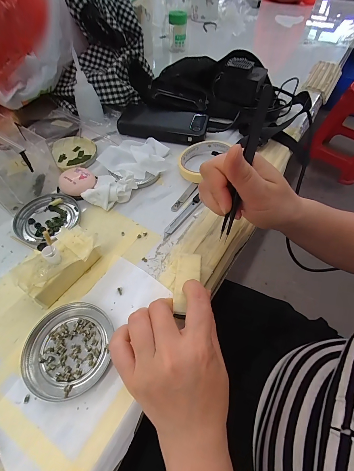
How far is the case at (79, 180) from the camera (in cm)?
32.5
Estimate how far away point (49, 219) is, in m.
0.296
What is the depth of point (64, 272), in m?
0.223
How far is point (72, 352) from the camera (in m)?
0.207
